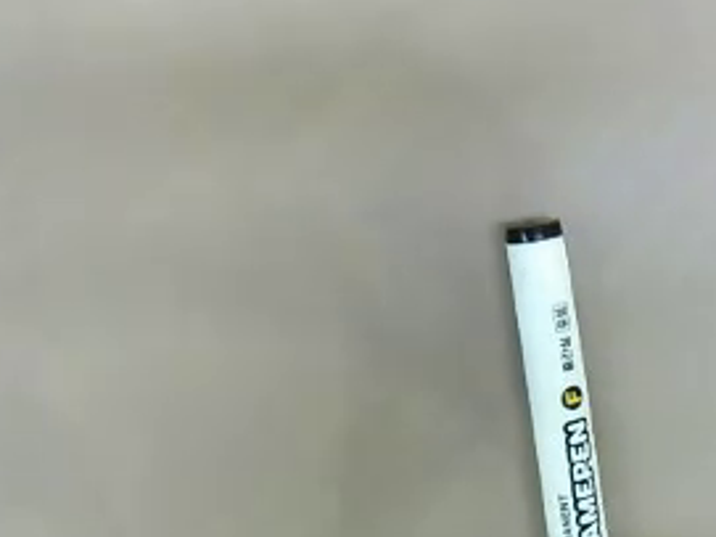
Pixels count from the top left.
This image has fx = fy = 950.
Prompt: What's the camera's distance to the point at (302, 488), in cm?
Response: 18.1cm

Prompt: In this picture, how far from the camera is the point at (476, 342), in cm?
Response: 17.5cm

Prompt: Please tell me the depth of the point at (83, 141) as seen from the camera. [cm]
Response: 17.5cm

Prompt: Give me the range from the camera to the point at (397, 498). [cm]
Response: 18.0cm

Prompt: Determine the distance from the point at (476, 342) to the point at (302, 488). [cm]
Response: 4.4cm

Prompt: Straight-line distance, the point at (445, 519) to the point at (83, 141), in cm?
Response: 10.0cm

